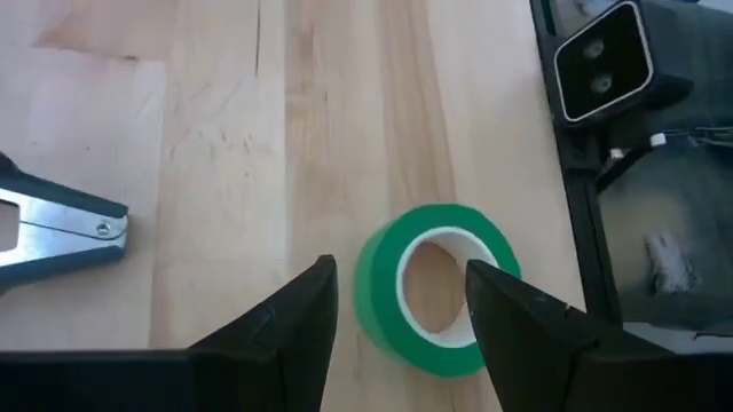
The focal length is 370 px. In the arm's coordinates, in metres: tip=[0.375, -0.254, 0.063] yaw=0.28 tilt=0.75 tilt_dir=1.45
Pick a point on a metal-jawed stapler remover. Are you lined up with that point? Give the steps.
Metal-jawed stapler remover: pixel (57, 229)
Spot straight below the gripper: (333, 298)
Offset right in the picture ≈ -0.111 m
Offset up in the picture ≈ 0.019 m
Picture right, in the arm's axes = (cos(yaw), sin(yaw)) = (cos(0.28), sin(0.28)) = (0.961, 0.276)
Picture up, in the arm's axes = (-sin(yaw), cos(yaw)) = (-0.276, 0.961)
Move = offset right × picture right + offset up × picture up = -0.111 × (0.961, 0.276) + 0.019 × (-0.276, 0.961) = (-0.112, -0.012) m
New position = tip + move = (0.375, -0.254) + (-0.112, -0.012) = (0.263, -0.266) m
Length of the move = √((-0.112)² + (-0.012)²) = 0.113 m
Lined up (within 0.02 m)? 0.113 ≥ 0.02, so no
